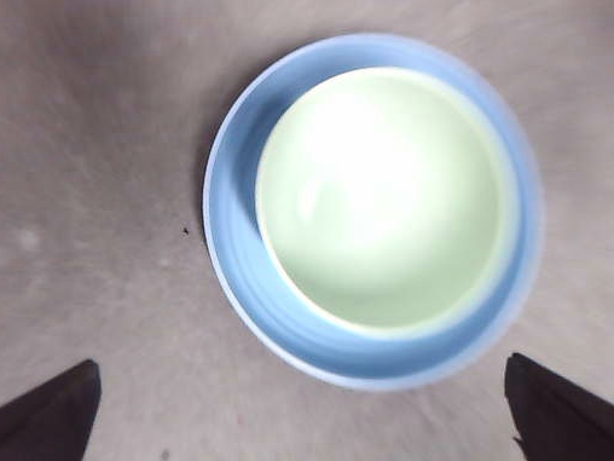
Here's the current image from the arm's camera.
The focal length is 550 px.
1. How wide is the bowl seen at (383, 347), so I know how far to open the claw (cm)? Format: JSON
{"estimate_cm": 20.2}
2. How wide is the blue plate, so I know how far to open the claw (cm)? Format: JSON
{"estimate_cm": 20.3}
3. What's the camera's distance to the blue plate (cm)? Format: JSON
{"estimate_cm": 31.2}
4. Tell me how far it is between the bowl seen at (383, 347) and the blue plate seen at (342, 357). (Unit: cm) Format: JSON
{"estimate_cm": 2.6}
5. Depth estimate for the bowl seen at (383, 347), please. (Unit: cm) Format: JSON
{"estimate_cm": 32.0}
